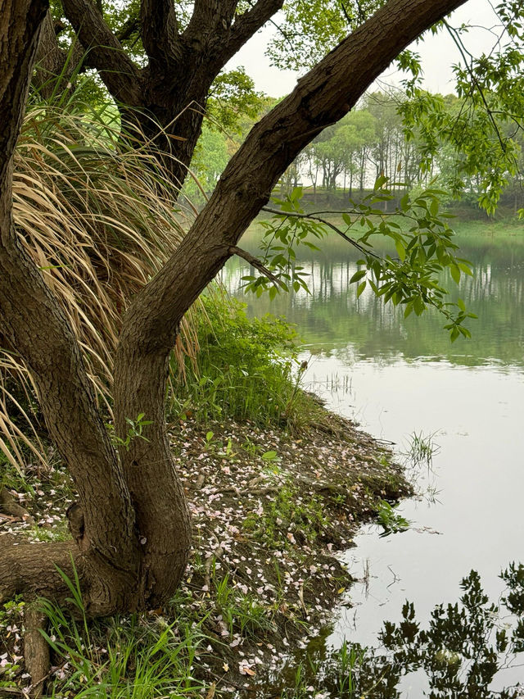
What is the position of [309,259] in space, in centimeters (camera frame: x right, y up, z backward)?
(151, 290, -2141)

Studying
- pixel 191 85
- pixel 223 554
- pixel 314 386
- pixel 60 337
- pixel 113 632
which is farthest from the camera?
pixel 314 386

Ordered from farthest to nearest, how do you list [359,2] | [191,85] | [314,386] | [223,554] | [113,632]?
[314,386] → [359,2] → [191,85] → [223,554] → [113,632]

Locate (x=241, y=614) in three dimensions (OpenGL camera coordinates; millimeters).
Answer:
(-69, -904, -2275)

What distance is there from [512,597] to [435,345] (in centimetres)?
577

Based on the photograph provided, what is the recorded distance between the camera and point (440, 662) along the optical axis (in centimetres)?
239

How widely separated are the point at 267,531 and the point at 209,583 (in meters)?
0.52

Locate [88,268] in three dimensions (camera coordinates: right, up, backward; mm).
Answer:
(-624, 292, -2396)

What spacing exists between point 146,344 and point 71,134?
1607mm

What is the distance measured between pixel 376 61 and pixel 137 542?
4.73ft

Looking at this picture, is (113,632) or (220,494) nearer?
(113,632)

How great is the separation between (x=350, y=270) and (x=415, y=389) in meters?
10.8

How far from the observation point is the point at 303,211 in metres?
1.70

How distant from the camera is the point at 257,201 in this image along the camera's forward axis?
161 centimetres

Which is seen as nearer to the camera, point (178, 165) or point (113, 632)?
point (113, 632)

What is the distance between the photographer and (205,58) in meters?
4.04

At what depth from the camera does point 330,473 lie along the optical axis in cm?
373

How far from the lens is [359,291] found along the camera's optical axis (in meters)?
1.79

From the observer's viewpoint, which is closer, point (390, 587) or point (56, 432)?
point (56, 432)

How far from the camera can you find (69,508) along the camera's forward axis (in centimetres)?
190

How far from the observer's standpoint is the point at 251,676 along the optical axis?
6.98 ft

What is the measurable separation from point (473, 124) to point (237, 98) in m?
3.06

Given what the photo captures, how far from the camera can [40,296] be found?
5.17 ft
